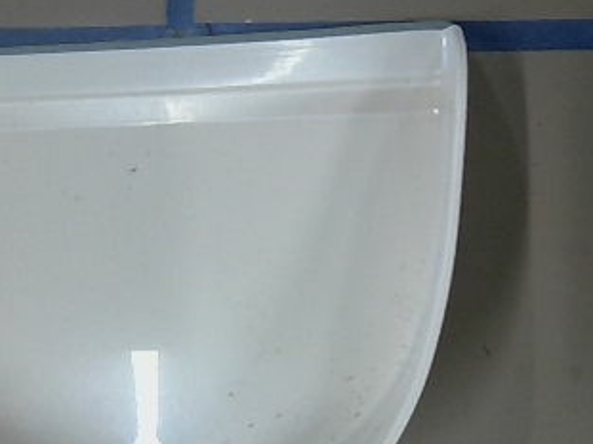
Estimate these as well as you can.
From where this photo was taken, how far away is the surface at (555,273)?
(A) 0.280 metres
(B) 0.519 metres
A
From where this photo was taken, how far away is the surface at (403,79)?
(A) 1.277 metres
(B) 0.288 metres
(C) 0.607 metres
B
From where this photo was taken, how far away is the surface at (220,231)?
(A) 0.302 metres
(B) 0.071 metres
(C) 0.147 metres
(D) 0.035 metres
A
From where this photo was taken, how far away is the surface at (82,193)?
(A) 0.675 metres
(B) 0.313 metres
B
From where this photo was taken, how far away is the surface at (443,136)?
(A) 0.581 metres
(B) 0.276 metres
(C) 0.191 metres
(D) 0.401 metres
B
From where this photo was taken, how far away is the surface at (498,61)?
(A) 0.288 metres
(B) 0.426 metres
A
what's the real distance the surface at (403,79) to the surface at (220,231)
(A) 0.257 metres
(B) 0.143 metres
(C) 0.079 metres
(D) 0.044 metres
C
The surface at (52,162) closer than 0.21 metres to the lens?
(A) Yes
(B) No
B
